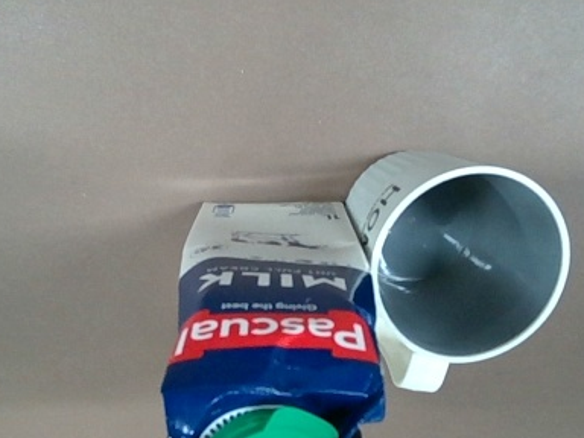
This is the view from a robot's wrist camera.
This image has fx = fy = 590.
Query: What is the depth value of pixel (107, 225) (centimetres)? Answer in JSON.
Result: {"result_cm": 31.6}
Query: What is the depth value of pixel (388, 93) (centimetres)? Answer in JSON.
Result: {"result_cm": 31.1}
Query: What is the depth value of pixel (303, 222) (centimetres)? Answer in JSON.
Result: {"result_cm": 25.7}
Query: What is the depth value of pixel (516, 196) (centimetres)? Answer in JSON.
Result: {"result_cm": 24.7}
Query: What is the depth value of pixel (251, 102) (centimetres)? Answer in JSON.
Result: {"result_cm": 30.7}
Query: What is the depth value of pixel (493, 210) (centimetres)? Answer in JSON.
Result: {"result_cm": 28.1}
